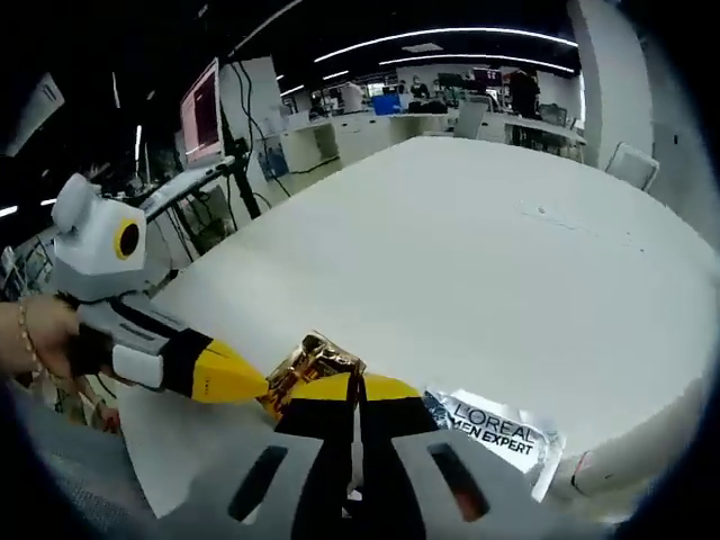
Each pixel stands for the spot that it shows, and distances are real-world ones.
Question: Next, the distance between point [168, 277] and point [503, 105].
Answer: About 519.9 centimetres.

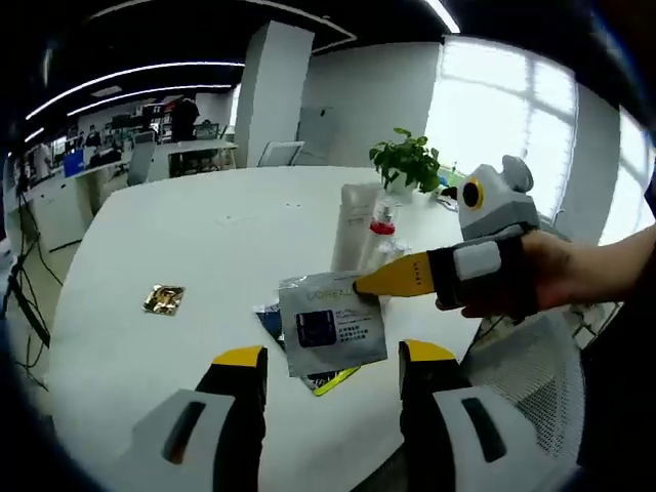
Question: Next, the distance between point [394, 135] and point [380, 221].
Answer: About 261.6 centimetres.

